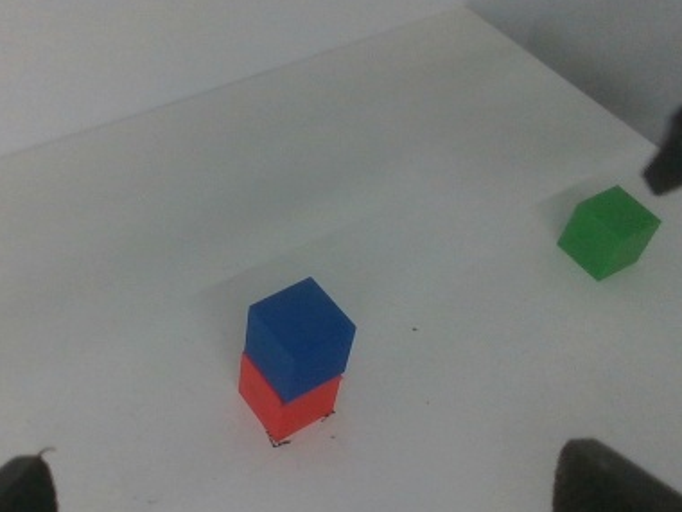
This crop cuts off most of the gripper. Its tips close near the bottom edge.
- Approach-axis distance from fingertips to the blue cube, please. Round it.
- 36 cm
